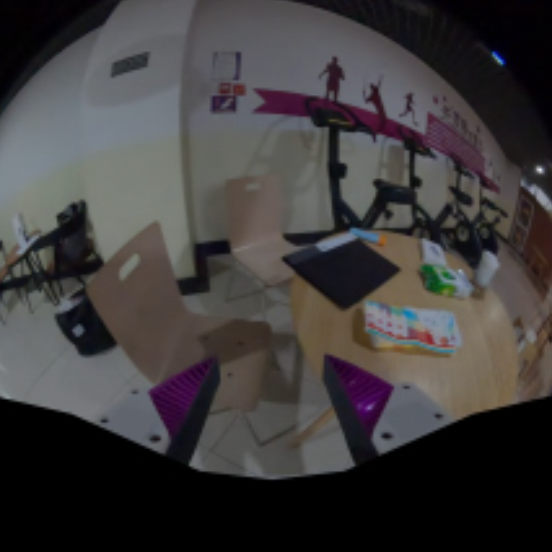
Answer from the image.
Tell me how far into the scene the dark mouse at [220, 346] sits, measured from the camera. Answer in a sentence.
I can't spot any dark mouse.
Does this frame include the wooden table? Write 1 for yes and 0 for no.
1
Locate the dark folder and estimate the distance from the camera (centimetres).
[340, 268], 63.6 cm
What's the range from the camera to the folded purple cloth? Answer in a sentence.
I don't see the folded purple cloth anywhere in the frame.
